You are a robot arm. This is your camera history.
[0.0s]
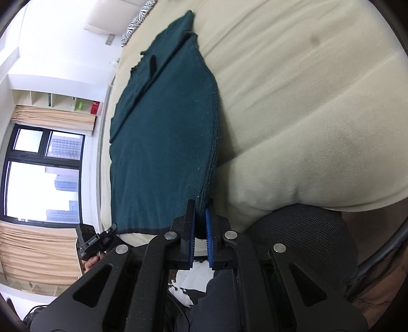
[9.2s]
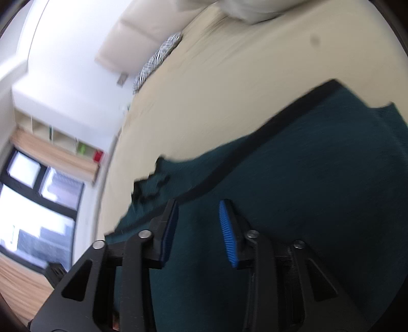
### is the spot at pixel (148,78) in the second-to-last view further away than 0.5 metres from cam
No

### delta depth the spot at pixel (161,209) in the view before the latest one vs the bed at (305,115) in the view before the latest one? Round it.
0.13 metres

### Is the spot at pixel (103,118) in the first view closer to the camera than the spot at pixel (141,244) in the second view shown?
No

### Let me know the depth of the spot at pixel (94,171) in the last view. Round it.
2.02 metres

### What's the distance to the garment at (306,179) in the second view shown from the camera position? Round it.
0.08 metres

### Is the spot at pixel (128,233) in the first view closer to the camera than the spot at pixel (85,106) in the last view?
Yes

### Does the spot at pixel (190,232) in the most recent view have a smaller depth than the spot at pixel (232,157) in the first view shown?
Yes

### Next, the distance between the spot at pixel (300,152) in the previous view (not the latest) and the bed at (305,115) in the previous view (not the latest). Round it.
0.04 metres

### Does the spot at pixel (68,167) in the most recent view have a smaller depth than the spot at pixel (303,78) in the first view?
No

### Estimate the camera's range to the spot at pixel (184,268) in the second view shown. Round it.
0.11 metres

